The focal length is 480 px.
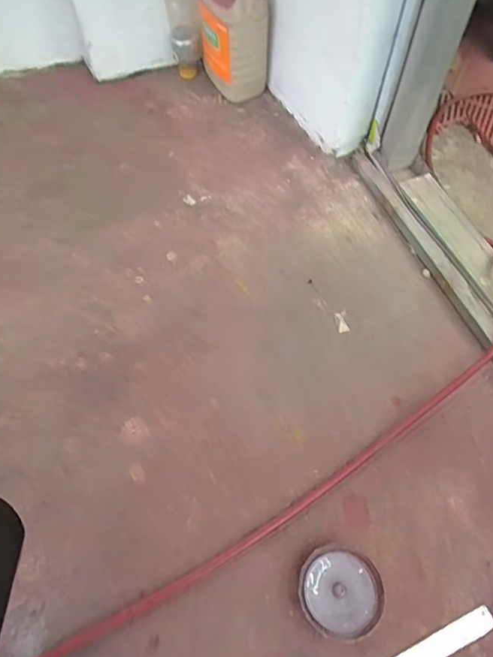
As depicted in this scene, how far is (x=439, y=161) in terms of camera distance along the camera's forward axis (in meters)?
1.020

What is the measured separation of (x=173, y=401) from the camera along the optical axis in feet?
2.413

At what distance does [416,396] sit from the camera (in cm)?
75.1

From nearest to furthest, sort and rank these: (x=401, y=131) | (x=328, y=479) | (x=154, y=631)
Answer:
(x=154, y=631)
(x=328, y=479)
(x=401, y=131)

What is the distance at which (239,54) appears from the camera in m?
0.965

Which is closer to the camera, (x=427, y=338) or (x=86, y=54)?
(x=427, y=338)

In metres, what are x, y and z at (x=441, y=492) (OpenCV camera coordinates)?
(0.275, 0.231, 0.671)

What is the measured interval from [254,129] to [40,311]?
0.593 m

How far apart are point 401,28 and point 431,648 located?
924 mm

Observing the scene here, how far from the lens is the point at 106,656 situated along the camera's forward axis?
0.573m

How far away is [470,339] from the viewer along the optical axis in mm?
785

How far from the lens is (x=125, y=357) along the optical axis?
0.789 metres

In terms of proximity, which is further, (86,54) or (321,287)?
(86,54)

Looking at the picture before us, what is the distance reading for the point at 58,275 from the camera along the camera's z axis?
2.934ft

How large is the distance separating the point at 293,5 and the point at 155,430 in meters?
0.837

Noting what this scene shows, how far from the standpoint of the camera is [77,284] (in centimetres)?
88.2

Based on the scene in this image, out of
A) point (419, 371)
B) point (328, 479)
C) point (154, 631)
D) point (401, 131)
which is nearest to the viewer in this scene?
point (154, 631)

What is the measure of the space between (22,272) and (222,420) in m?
0.482

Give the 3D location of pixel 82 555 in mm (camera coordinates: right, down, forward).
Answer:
(-222, 308, 642)

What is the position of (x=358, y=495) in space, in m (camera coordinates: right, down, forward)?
(0.157, 0.236, 0.668)

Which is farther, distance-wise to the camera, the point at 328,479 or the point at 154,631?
the point at 328,479

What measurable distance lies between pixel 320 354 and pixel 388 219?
1.062 feet

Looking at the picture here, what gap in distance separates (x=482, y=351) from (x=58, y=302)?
736 millimetres
